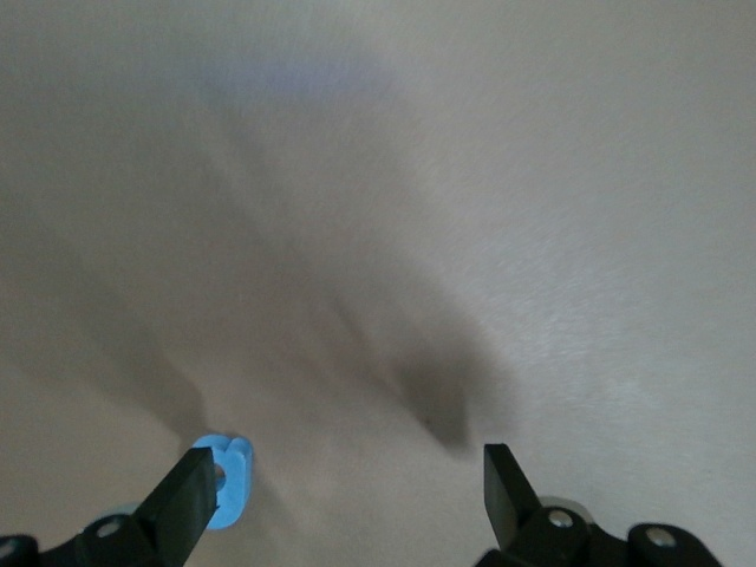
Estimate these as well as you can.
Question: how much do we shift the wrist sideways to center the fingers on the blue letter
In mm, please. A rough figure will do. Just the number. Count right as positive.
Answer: -41

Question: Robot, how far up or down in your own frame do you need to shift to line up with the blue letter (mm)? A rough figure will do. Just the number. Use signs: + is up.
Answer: -7

